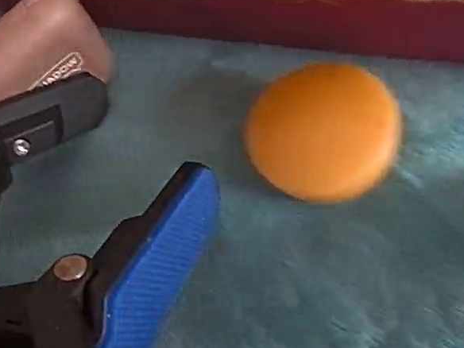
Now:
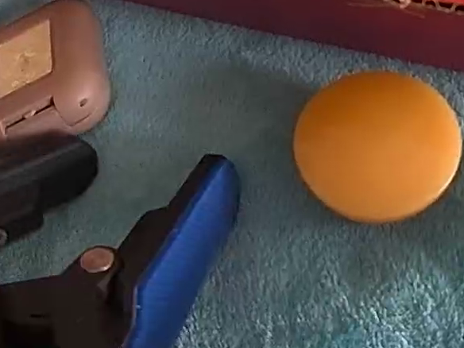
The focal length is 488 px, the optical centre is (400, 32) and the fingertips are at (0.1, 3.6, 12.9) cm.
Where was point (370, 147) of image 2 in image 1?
[315, 132]
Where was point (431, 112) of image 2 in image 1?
[368, 93]
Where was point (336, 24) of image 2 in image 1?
[280, 24]
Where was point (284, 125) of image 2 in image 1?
[247, 124]
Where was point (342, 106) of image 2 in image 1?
[288, 96]
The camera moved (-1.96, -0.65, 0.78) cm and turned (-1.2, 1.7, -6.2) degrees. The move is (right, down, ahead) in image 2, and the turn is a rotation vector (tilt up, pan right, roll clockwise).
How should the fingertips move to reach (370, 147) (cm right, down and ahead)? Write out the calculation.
In image 1: (315, 132)
Lens distortion: small
With the camera's turn undone = (315, 132) rotated by (1.2, -1.7, 6.2) degrees = (291, 111)
Parallax in x = 291 − 370 = -79 px
Pixels from centre = 291 − 400 = -109 px
Depth = (focal length × move right − pixels from centre × move ahead) ÷ parallax = (488 × (-1.96) − (-109) × 0.78) ÷ (-79) = (-956.48 − (-85.02)) ÷ (-79) = -871.46 ÷ (-79) = 11.0 cm
Right of the camera = (x − centre x) × depth ÷ focal length = (370 − 400) × 11.0 ÷ 488 = -0.7 cm
Down from the camera = (y − centre y) × depth ÷ focal length = (147 − 32) × 11.0 ÷ 488 = 2.6 cm
Offset = (right, down, depth) − fingertips = (-0.7, 2.6, 11.0) − (0.1, 3.6, 12.9) = (-0.8, -1.0, -1.9) cm
Is that point where the fingertips would close? maybe
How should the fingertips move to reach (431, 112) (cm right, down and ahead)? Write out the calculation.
In image 1: (368, 93)
Lens distortion: small
With the camera's turn undone = (368, 93) rotated by (1.2, -1.7, 6.2) degrees = (348, 78)
Parallax in x = 348 − 431 = -83 px
Pixels from centre = 348 − 400 = -52 px
Depth = (focal length × move right − pixels from centre × move ahead) ÷ parallax = (488 × (-1.96) − (-52) × 0.78) ÷ (-83) = (-956.48 − (-40.56)) ÷ (-83) = -915.92 ÷ (-83) = 11.0 cm
Right of the camera = (x − centre x) × depth ÷ focal length = (431 − 400) × 11.0 ÷ 488 = 0.7 cm
Down from the camera = (y − centre y) × depth ÷ focal length = (112 − 32) × 11.0 ÷ 488 = 1.8 cm
Offset = (right, down, depth) − fingertips = (0.7, 1.8, 11.0) − (0.1, 3.6, 12.9) = (0.6, -1.8, -1.9) cm
Is that point where the fingertips would close? no
